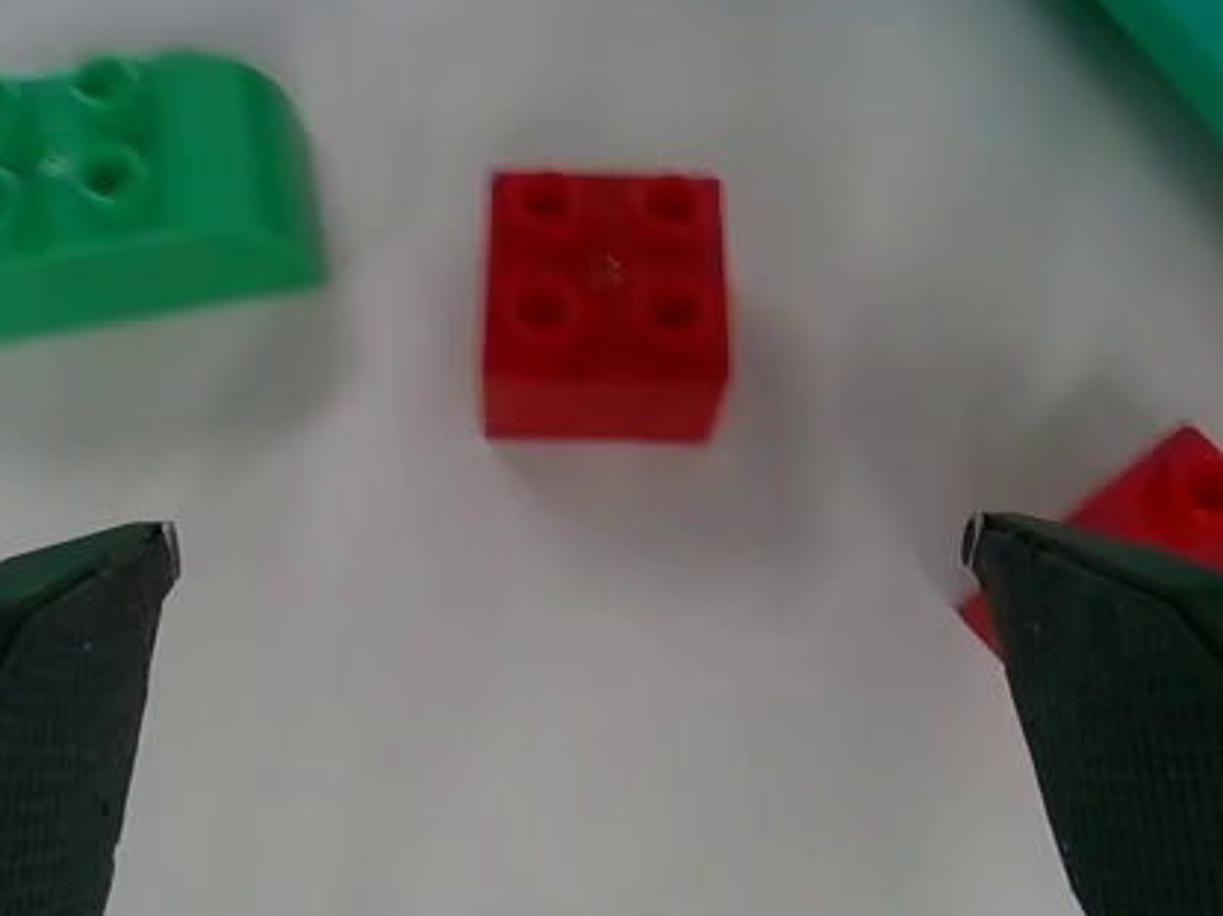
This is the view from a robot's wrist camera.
As the crow flies, the green block at pixel [104, 189] to the red block at pixel [608, 278] is 7cm.
The true width of the red block at pixel [608, 278] is 3cm.
The green block at pixel [104, 189] appears at a camera distance of 16cm.
